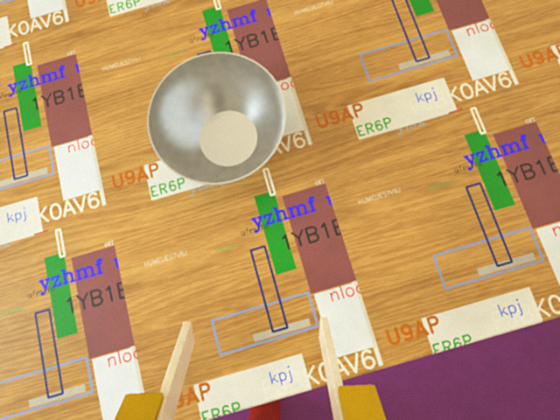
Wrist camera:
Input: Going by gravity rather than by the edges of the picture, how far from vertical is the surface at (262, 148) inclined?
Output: 41°
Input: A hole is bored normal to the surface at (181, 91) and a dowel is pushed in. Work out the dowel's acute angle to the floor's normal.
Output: 63°
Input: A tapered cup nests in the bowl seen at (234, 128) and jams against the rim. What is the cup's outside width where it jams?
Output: 0.095 m
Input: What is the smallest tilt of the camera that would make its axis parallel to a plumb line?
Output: 9°
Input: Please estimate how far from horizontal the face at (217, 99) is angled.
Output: 49°
